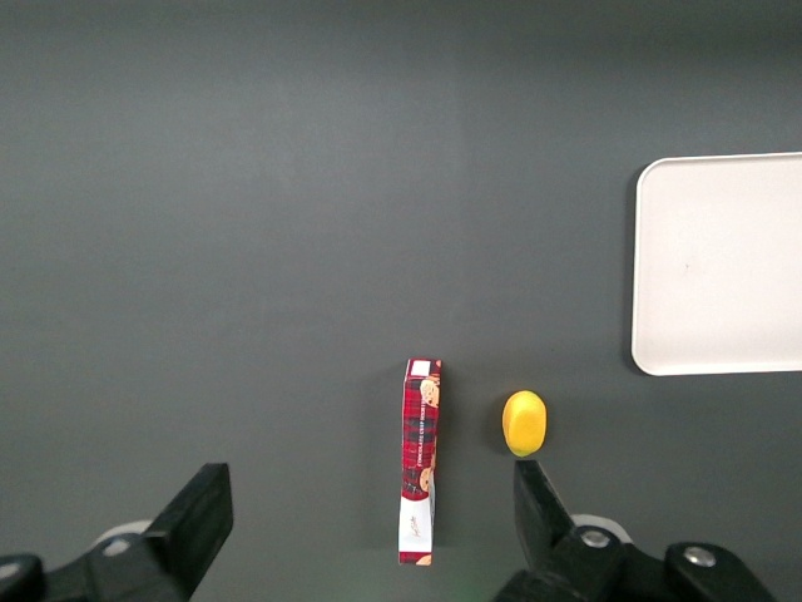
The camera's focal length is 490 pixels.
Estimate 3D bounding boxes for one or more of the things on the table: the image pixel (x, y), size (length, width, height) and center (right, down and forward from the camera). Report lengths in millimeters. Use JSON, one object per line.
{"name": "red plaid box", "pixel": [421, 390], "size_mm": [242, 45, 89], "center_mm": [21, 192, 599]}

